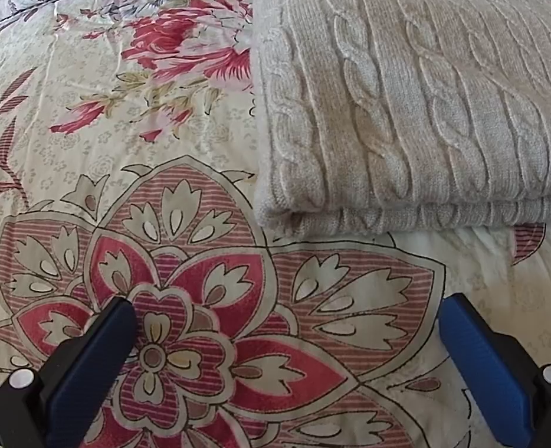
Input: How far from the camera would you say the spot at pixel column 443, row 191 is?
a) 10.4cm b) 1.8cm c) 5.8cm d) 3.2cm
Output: a)
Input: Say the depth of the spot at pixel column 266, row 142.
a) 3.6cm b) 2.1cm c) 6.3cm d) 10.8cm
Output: d)
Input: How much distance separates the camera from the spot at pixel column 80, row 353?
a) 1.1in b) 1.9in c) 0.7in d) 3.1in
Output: d)
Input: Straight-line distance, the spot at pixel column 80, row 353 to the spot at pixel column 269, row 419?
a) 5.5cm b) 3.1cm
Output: a)
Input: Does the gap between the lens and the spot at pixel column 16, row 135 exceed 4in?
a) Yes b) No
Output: a)
